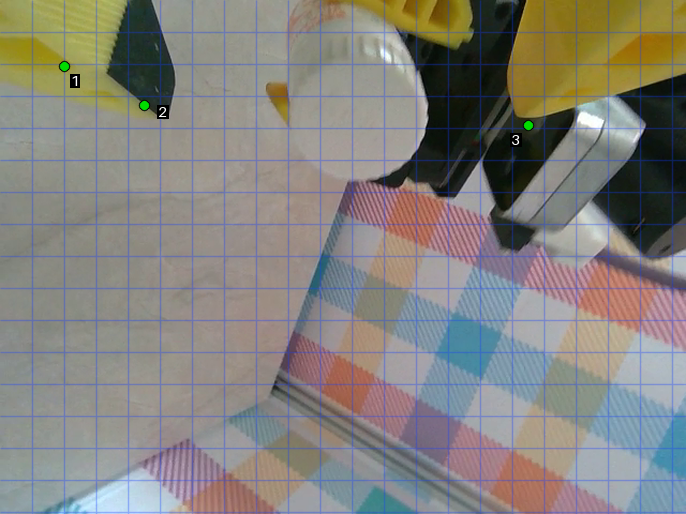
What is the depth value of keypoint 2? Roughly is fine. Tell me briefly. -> That's 8 centimeters.
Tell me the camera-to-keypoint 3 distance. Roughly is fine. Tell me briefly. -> Its depth is about 14 centimeters.
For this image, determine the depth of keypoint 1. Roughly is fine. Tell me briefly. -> Roughly 7 centimeters from the viewpoint.
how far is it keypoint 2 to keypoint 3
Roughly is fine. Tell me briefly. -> Roughly 12 centimeters.
